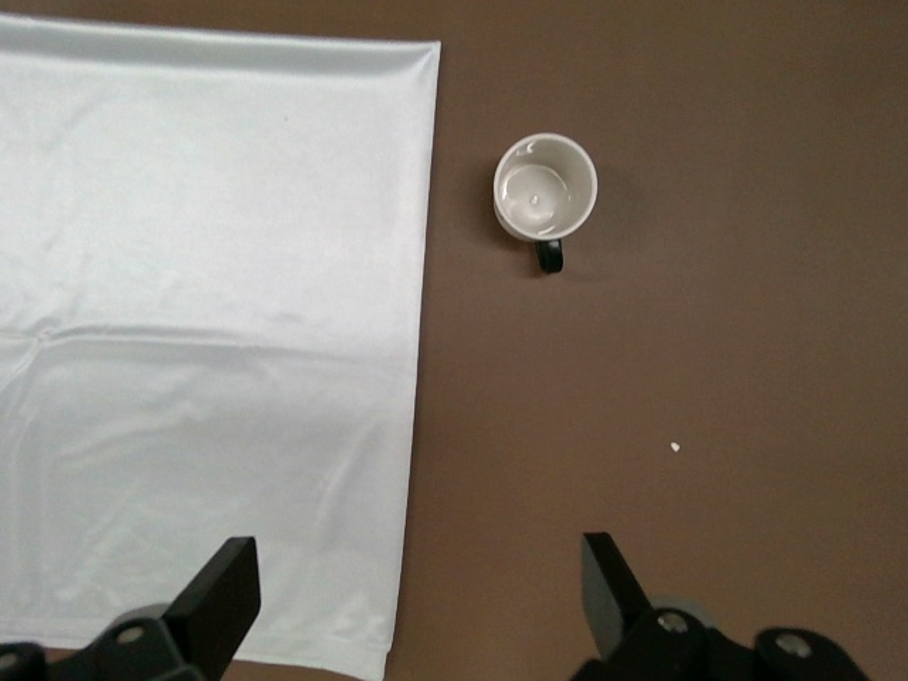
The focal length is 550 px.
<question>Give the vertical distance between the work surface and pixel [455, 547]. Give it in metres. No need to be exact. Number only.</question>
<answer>0.00</answer>
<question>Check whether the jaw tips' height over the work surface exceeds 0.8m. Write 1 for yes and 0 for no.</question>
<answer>0</answer>
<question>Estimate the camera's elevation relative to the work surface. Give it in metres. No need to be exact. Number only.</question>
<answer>0.60</answer>
